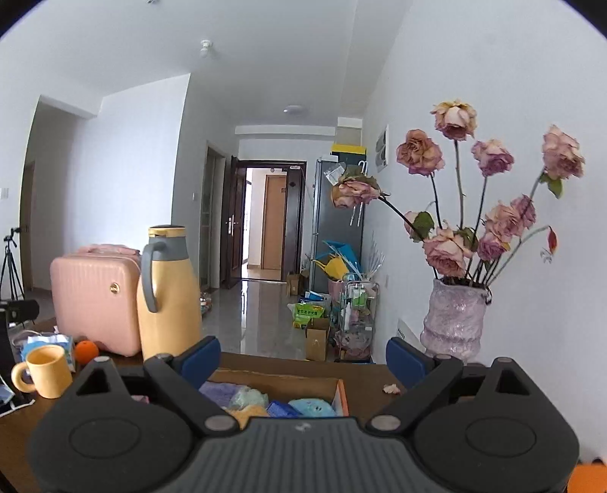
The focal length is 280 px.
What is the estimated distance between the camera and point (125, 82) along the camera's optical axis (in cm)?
225.6

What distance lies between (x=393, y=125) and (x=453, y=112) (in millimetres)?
1730

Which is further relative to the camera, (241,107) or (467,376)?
(241,107)

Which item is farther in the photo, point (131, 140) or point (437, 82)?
point (131, 140)

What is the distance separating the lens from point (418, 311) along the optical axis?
130.6 centimetres

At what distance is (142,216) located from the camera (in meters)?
2.642

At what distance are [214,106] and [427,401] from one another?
406.8cm

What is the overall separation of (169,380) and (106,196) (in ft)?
11.550

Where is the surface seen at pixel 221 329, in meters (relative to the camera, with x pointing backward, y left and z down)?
(-2.798, 0.854, 0.584)

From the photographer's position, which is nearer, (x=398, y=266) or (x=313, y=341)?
(x=398, y=266)

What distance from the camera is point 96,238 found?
270.4 cm

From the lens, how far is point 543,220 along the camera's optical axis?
45.0 centimetres

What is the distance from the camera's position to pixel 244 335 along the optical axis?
2.727 m

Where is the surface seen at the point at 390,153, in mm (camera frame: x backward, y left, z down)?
(-1906, -645, -889)

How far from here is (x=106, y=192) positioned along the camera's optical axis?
8.551ft

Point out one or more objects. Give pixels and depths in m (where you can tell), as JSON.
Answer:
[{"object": "yellow mug", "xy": [46, 372]}, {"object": "light blue plush", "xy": [313, 406], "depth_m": 0.426}, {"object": "small petal", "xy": [391, 389], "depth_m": 0.542}, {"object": "tissue pack", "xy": [58, 340]}, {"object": "dark blue cloth", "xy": [281, 410], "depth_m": 0.371}, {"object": "yellow-orange plush", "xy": [249, 412]}]

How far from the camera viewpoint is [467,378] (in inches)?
3.27

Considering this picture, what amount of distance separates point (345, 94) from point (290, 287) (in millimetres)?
2772
